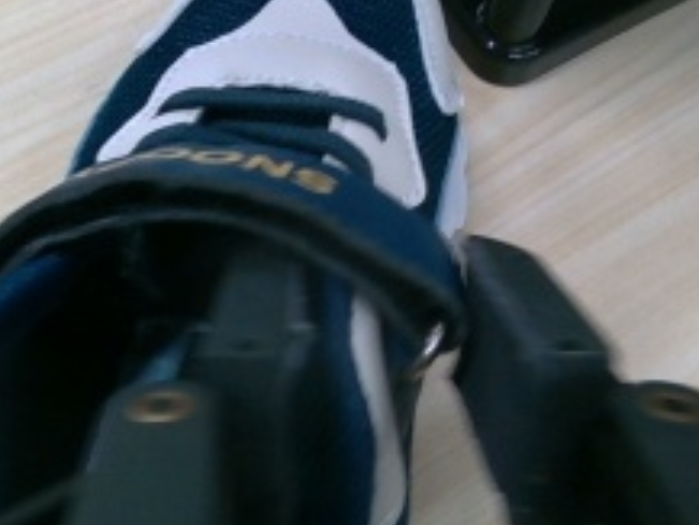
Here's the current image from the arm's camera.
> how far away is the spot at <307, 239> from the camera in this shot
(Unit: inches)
3.4
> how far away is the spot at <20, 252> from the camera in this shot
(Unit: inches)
3.7
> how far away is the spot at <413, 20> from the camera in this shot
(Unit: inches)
6.1
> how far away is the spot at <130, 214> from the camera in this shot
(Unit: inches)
3.5
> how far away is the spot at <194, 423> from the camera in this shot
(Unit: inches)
2.5
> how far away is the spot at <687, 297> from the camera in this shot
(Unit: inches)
7.4
